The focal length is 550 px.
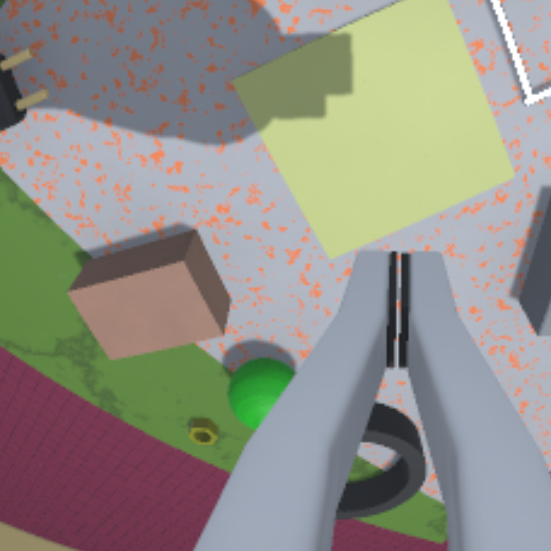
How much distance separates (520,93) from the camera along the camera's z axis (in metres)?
0.21

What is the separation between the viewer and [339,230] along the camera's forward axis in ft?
0.81

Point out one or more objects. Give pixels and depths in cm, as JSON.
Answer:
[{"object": "hex key", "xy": [515, 54], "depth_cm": 19.5}, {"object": "ball", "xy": [257, 387], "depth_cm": 26.7}, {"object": "tile", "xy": [378, 122], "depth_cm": 21.8}]

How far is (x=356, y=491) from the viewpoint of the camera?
35.0 centimetres

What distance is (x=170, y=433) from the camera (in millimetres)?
341

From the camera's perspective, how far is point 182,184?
0.24 m
